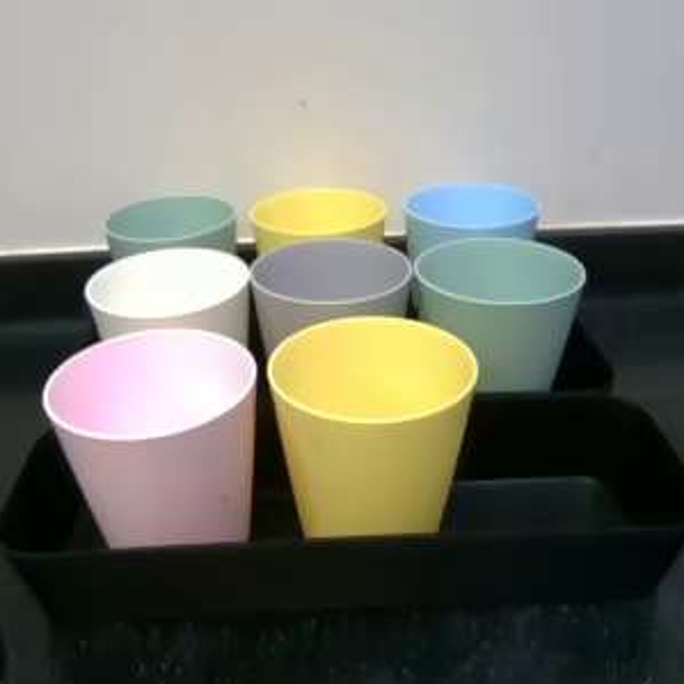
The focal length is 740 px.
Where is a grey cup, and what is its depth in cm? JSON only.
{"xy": [321, 277], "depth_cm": 36.9}
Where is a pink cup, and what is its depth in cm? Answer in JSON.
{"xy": [149, 396], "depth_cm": 30.6}
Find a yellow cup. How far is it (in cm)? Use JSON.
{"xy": [371, 376], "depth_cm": 30.1}
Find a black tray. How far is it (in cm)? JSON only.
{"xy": [575, 504], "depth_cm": 32.5}
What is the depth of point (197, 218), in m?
0.438
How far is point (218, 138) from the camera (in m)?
0.450
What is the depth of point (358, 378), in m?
0.301
